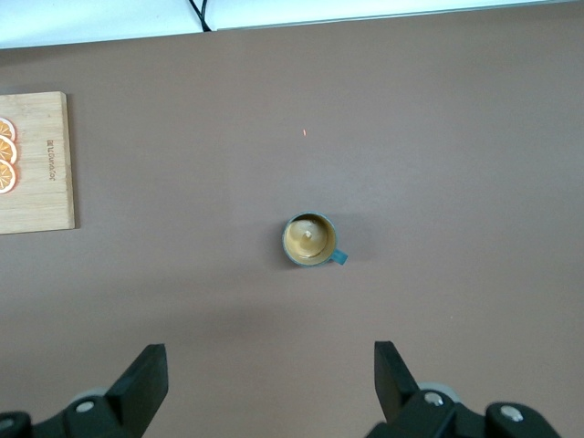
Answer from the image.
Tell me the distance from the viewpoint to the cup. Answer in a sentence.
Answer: The depth of the cup is 24.4 inches.
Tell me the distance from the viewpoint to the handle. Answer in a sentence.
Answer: The depth of the handle is 24.1 inches.
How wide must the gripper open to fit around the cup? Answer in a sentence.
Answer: Width-wise, the cup comes in at 3.6 inches.
